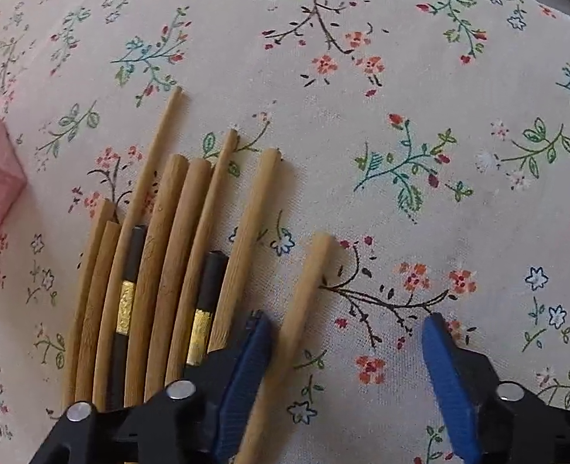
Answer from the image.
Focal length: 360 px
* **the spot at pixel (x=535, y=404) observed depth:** 0.061 m
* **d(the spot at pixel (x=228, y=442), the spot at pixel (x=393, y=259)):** 0.080 m
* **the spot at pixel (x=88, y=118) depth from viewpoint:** 0.150 m
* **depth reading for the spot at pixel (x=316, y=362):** 0.118 m
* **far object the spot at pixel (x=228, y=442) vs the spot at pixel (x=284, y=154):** The spot at pixel (x=284, y=154)
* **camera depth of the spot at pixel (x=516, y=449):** 0.051 m
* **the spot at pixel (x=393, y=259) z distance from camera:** 0.120 m
